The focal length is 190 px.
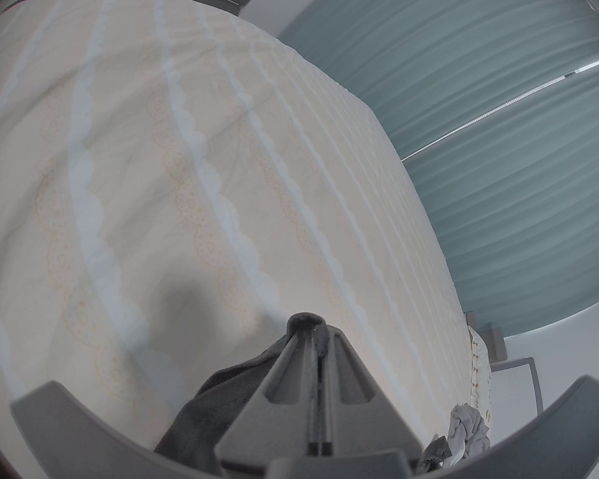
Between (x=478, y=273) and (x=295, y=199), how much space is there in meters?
1.550

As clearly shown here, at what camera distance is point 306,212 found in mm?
181

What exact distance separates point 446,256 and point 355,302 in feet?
4.487

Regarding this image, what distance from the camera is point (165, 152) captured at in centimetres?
10.3

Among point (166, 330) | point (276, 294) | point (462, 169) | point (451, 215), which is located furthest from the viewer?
point (451, 215)

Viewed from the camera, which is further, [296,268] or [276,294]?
[296,268]

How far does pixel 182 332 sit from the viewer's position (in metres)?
0.084

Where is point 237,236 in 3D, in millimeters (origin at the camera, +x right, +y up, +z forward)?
(-41, 2, 125)

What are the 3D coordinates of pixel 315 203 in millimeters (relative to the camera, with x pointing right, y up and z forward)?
(16, 37, 195)

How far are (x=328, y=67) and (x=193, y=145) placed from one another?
1.638 metres

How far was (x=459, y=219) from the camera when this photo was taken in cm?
100.8

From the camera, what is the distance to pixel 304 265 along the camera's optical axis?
0.157 meters

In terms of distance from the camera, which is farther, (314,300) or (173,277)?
(314,300)

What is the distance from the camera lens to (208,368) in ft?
0.280

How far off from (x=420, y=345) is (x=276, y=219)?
327 millimetres

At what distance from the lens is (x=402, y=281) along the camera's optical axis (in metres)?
0.295

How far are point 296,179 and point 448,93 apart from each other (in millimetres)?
1358

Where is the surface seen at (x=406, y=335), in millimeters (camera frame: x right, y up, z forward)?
(157, -147, 244)

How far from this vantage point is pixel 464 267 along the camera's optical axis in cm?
107.1

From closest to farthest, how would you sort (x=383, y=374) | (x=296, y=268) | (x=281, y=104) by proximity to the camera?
1. (x=296, y=268)
2. (x=383, y=374)
3. (x=281, y=104)

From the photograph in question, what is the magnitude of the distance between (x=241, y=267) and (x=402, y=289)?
10.65 inches

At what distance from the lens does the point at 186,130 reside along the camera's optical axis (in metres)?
0.118

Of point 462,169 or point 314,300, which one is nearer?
point 314,300
